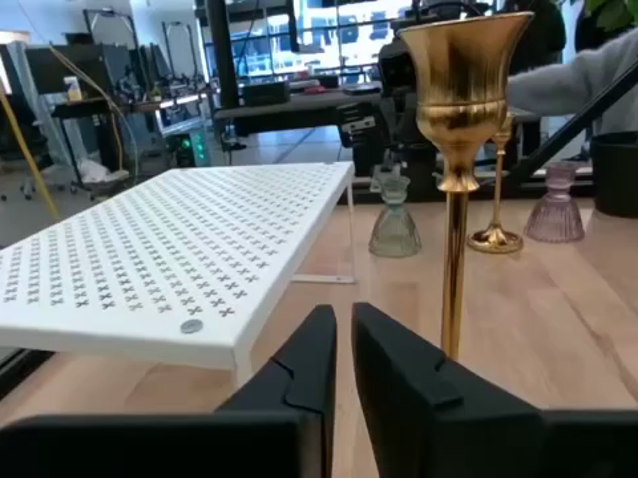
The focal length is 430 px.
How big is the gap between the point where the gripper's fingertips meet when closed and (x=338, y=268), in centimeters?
42.3

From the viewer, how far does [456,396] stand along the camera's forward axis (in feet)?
0.20

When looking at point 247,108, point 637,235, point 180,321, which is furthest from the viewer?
point 247,108

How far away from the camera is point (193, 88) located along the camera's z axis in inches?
205.71

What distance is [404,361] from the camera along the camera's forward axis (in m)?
0.07

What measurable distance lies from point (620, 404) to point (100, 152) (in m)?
5.12

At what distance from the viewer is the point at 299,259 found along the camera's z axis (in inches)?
9.97

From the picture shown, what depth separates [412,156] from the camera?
73.1cm

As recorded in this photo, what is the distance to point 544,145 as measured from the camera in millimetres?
688

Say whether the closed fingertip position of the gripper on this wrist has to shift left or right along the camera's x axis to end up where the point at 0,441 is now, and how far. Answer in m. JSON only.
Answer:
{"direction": "left", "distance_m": 0.031}

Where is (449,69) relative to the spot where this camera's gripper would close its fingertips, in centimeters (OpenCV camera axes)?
(2.8, -6.3, 0.1)

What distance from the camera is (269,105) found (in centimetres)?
110.6

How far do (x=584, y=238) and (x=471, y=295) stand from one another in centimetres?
21.3

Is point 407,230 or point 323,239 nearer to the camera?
point 407,230

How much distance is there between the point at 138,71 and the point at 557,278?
5.20 m

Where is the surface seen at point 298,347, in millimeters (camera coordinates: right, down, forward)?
(-4, 20, 79)

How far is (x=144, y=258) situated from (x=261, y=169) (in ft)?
0.71

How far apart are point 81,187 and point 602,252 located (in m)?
4.95

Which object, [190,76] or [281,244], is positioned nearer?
[281,244]

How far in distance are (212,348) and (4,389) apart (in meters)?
0.32

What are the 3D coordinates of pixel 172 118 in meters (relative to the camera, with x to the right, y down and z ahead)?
(-1.761, -1.436, 5.054)

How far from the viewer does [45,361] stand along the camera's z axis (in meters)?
0.41

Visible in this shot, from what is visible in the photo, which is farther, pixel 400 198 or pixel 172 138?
pixel 172 138

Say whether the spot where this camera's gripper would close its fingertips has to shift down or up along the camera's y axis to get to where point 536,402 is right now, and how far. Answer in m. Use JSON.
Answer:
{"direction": "down", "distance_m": 0.096}

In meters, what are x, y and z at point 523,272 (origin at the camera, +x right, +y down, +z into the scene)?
(0.224, 0.037, 0.484)

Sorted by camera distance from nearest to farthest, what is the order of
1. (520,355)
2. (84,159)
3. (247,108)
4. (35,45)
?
(520,355)
(247,108)
(35,45)
(84,159)

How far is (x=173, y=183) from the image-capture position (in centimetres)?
43.2
